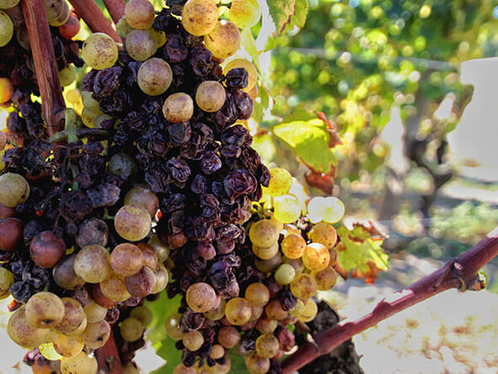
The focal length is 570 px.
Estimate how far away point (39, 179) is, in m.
0.22
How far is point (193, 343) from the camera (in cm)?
26.3
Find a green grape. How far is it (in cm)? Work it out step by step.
Location: (27, 331)
Edge pixels: (8, 320), (52, 341)
Apparent size = √((52 − 8)² + (341 − 320)²) = 49 px
Real size ≈ 1.7 cm
Distance from the camera = focal length × real size ÷ apparent size = 570 × 1.7 ÷ 49 = 19.8 cm
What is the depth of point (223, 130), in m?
0.22
